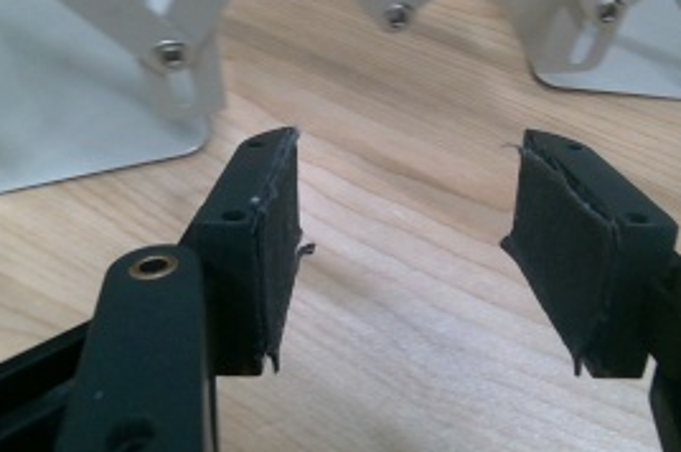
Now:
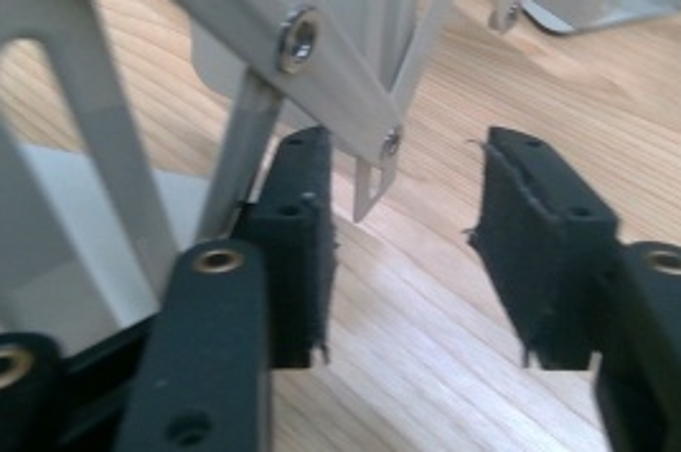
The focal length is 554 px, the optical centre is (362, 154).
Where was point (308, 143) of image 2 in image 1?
on the gripper
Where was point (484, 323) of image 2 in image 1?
hidden
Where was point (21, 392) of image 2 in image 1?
on the gripper
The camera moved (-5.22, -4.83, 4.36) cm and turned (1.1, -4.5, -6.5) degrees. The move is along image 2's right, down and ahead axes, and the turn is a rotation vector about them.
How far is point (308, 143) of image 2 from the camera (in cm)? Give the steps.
Match in image 1: it moves with the camera, so can't triangulate
Depth ≈ 9.6 cm
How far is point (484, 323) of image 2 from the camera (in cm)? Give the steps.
Match in image 1: hidden, so can't triangulate
Depth ≈ 15.6 cm
